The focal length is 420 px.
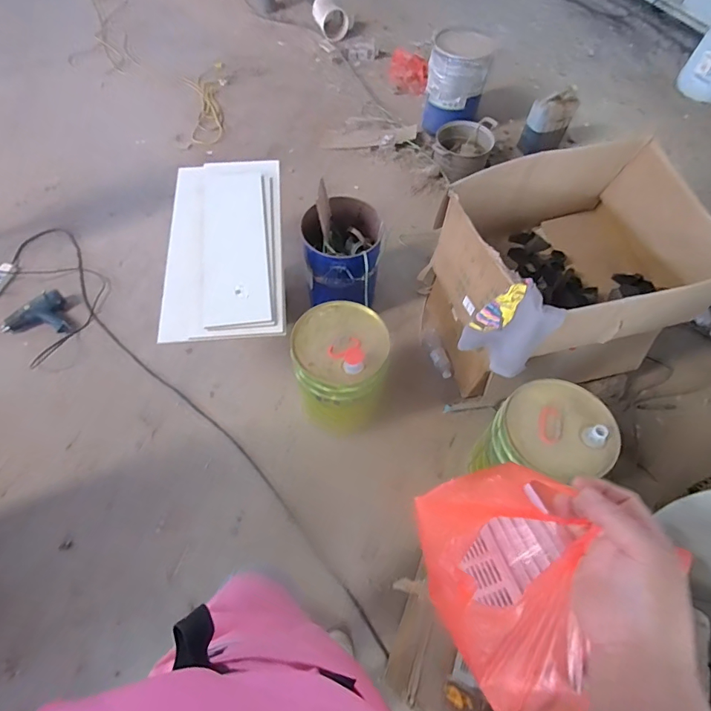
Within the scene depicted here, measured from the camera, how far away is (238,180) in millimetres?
1474

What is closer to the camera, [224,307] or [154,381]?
[224,307]

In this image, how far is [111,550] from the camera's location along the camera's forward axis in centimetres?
119.7

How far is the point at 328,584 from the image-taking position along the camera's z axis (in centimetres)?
120.9

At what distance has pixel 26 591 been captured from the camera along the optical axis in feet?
3.570

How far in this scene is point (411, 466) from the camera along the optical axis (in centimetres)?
136.9

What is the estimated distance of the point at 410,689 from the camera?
0.835 metres

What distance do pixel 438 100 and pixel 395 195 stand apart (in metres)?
0.467

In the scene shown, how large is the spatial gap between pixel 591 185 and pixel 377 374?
0.862 meters

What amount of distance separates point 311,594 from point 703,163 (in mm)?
2506

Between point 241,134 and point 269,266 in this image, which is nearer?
point 269,266

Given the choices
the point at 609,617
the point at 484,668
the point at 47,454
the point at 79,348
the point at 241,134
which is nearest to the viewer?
the point at 609,617

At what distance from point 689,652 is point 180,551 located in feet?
4.207

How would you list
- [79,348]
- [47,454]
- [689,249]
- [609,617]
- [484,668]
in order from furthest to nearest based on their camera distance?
1. [79,348]
2. [47,454]
3. [689,249]
4. [484,668]
5. [609,617]

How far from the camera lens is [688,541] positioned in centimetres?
103.2

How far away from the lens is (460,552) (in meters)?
0.429

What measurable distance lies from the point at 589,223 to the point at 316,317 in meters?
0.904

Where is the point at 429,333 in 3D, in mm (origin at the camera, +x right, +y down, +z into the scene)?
(281, -76, 1628)

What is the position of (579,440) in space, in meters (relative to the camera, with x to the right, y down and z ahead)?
(0.538, 0.208, 1.029)

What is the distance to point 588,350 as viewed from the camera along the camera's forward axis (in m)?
1.354

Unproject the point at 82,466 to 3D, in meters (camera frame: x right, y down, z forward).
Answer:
(-0.899, 0.367, 1.314)

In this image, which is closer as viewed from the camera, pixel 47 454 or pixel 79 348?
pixel 47 454

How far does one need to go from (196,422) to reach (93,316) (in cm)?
61.7
